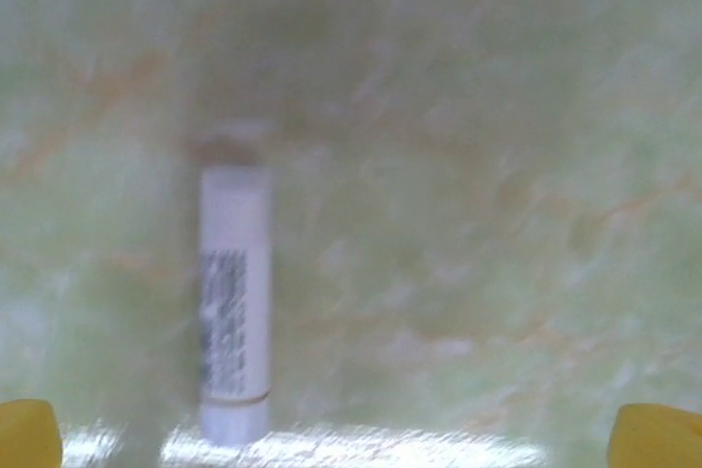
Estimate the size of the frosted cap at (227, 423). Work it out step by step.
Actual size ~ 2.4 cm
Endpoints: (200, 425), (268, 421)
Size in the image = sqrt((268 - 200)**2 + (425 - 421)**2) = 68 px
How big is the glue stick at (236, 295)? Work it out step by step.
Actual size ~ 10.1 cm
Endpoints: (236, 167), (236, 444)
Size in the image = 444 - 167 = 277 px
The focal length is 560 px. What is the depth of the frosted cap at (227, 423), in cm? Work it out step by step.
Distance from the camera = focal length * actual size / size in the image = 560 * 2.4 / 68 = 19.8 cm
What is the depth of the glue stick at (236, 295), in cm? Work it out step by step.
Distance from the camera = focal length * actual size / size in the image = 560 * 10.1 / 277 = 20.4 cm
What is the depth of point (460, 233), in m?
0.230
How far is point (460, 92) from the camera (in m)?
0.227
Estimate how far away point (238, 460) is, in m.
0.218
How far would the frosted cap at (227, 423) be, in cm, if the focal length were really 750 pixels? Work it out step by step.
Distance from the camera = focal length * actual size / size in the image = 750 * 2.4 / 68 = 26.5 cm
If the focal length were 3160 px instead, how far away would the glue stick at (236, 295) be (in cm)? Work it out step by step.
Distance from the camera = focal length * actual size / size in the image = 3160 * 10.1 / 277 = 115.2 cm
